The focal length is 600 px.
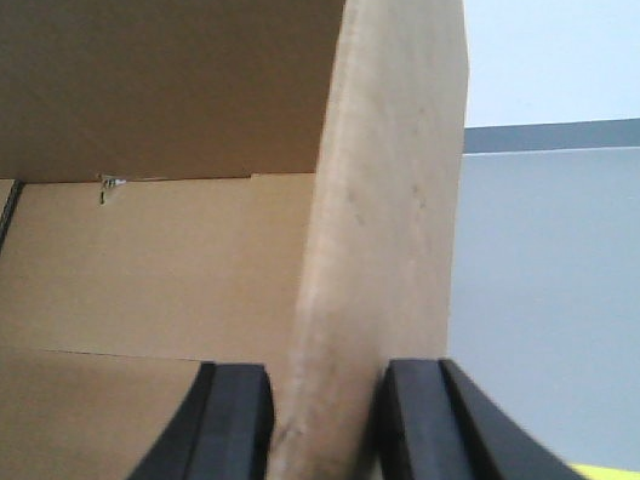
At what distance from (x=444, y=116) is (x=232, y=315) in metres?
0.200

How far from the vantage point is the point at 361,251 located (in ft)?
0.355

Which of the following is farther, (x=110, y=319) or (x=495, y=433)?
(x=110, y=319)

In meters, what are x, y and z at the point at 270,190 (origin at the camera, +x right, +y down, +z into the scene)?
(-0.031, -0.031, 0.382)

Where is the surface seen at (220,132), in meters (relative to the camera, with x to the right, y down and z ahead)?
(-0.055, -0.059, 0.330)

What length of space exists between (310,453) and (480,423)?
0.024 meters

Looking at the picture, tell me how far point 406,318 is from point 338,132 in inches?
2.29

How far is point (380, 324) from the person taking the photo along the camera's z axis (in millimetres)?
118

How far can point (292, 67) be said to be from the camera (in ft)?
0.887

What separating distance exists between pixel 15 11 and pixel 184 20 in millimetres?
76

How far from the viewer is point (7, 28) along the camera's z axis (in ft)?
0.880

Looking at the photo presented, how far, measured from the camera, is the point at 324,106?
1.023 ft

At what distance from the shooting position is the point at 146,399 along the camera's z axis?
34.3cm

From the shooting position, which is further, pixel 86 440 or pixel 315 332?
pixel 86 440

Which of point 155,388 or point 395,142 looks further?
point 155,388

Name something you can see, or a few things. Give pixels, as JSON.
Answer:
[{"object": "pale wall", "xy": [575, 39]}]

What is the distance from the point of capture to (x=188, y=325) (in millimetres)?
354

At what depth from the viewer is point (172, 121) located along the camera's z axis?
32.6 cm
